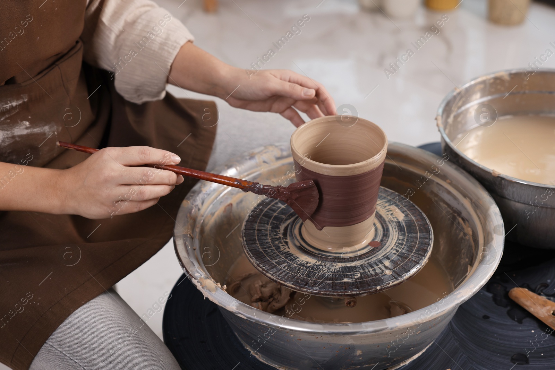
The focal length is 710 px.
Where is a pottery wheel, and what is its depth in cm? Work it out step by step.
Location: (344, 267)
Endpoints: (246, 252), (430, 248)
Size in pixels = sqrt((430 - 246)**2 + (252 - 248)**2) = 184 px
Real size ~ 19.1 cm
Distance from the camera = focal length * real size / size in pixels = 710 * 19.1 / 184 = 73.7 cm
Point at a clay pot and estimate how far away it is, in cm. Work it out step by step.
Location: (341, 179)
Endpoints: (338, 116), (343, 252)
Size in pixels = sqrt((343 - 338)**2 + (252 - 116)**2) = 136 px
Real size ~ 14.1 cm
Distance from the camera = focal length * real size / size in pixels = 710 * 14.1 / 136 = 73.6 cm
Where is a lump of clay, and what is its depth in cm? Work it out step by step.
Location: (259, 292)
Endpoints: (230, 284), (288, 300)
Size in pixels = sqrt((288 - 230)**2 + (300 - 284)**2) = 60 px
Real size ~ 6.5 cm
Distance from the camera = focal length * real size / size in pixels = 710 * 6.5 / 60 = 76.9 cm
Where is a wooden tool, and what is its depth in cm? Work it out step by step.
Location: (289, 195)
Endpoints: (58, 144), (318, 201)
Size in pixels = sqrt((318 - 58)**2 + (201 - 144)**2) = 266 px
Real size ~ 26.8 cm
Distance from the camera = focal length * real size / size in pixels = 710 * 26.8 / 266 = 71.5 cm
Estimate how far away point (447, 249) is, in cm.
81.4
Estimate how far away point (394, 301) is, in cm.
77.2
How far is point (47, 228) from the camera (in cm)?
76.0
